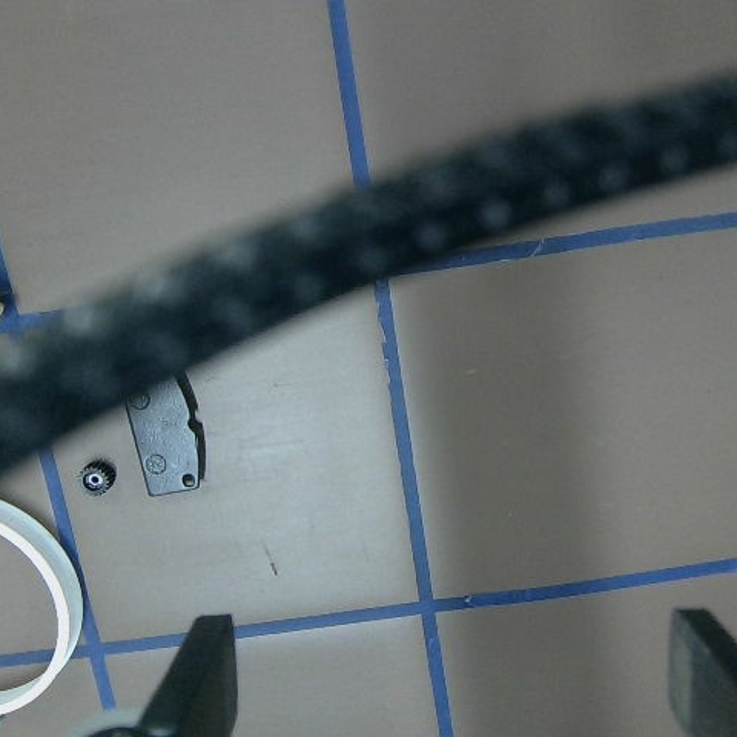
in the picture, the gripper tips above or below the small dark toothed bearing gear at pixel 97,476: below
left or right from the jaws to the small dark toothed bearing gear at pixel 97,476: left
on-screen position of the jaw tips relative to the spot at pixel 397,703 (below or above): above
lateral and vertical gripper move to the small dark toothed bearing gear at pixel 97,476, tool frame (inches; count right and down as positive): (-8, 2)
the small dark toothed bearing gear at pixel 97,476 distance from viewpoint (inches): 19
